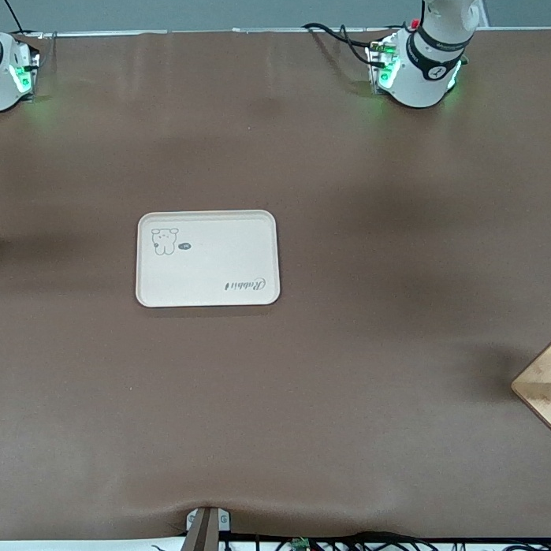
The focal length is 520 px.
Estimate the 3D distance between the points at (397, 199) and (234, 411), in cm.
59.7
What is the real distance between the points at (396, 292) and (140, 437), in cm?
60.6
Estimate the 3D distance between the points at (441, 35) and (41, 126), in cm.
91.4
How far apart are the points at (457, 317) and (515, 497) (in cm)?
34.6
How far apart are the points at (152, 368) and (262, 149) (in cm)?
57.2
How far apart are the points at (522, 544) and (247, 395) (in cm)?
55.7
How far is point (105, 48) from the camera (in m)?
1.34
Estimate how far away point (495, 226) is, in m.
1.15
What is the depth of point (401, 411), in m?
1.01
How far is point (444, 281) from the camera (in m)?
1.11
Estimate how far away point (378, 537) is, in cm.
93.0
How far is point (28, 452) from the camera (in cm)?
100.4
